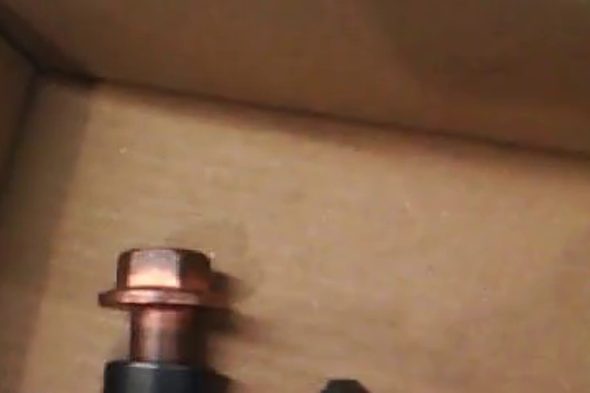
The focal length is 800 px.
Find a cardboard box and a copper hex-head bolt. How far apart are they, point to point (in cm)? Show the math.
Cardboard box: at (423, 163), depth ≈ 13.4 cm
Copper hex-head bolt: at (166, 285), depth ≈ 12.0 cm
Gap across the image ≈ 4.7 cm
Depth gap = 13.4 - 12.0 = 1.4 cm
Straight-line distance = √(gap across the image² + depth gap²) = √(4.7² + 1.4²) = 4.9 cm
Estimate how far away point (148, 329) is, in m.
0.123
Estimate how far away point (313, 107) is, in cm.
13.5
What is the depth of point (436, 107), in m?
0.122
